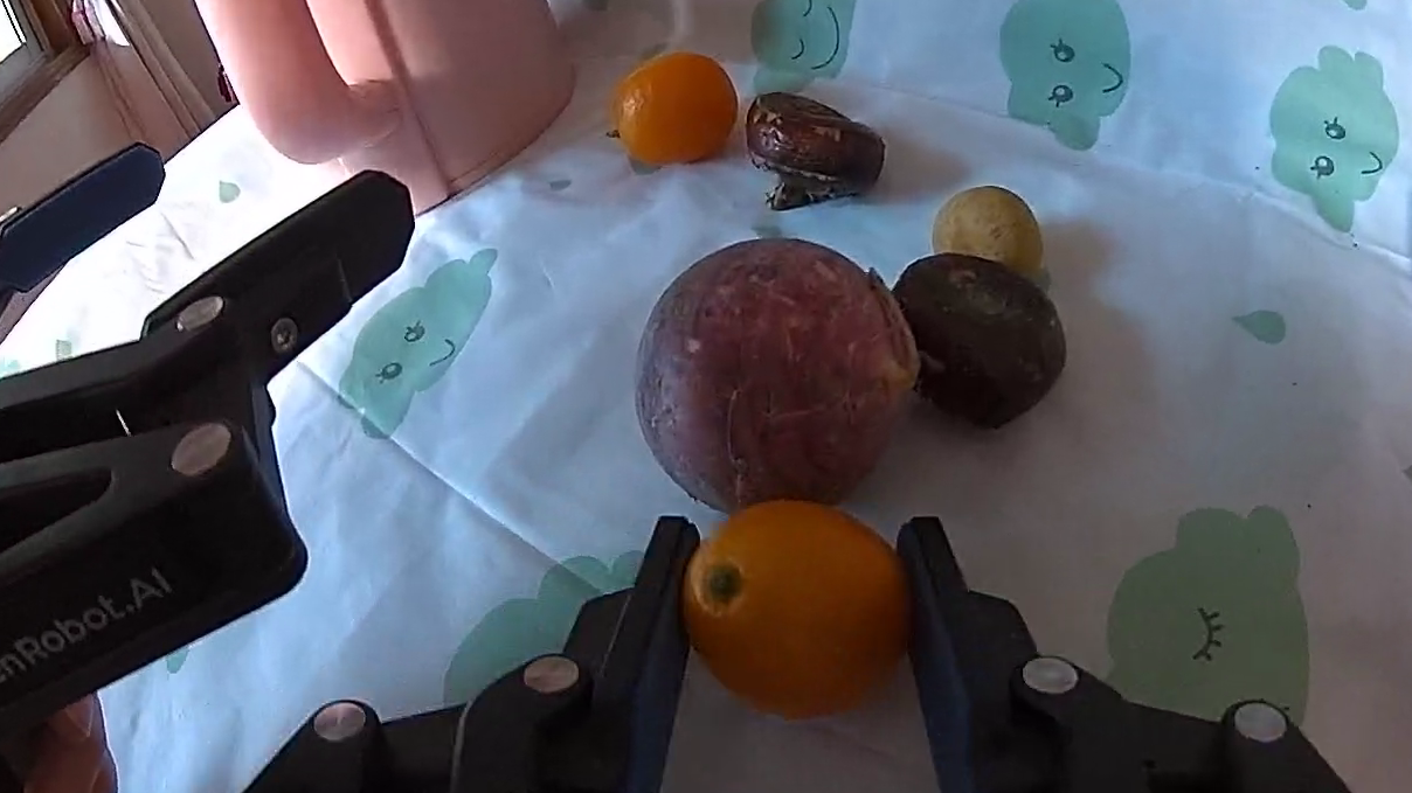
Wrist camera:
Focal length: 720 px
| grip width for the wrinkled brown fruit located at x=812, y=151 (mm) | 35 |
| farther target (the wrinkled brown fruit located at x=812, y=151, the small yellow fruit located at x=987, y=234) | wrinkled brown fruit |
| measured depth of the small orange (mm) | 93 |
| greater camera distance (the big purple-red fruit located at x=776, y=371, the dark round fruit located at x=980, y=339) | dark round fruit |
